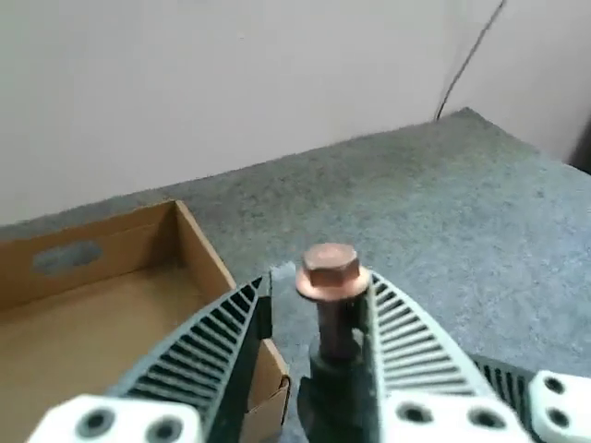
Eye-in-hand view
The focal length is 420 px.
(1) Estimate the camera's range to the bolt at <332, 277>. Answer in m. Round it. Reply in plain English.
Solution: Looking through the camera, the bolt at <332, 277> is about 0.10 meters away.
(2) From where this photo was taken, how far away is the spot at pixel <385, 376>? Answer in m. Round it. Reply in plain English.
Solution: From where the picture was taken, the spot at pixel <385, 376> is about 0.08 meters away.
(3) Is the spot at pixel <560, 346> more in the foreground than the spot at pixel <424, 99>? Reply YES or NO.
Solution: YES
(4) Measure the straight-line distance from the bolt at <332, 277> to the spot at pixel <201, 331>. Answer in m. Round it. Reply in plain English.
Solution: The 3D distance between the bolt at <332, 277> and the spot at pixel <201, 331> comes to 0.03 meters.
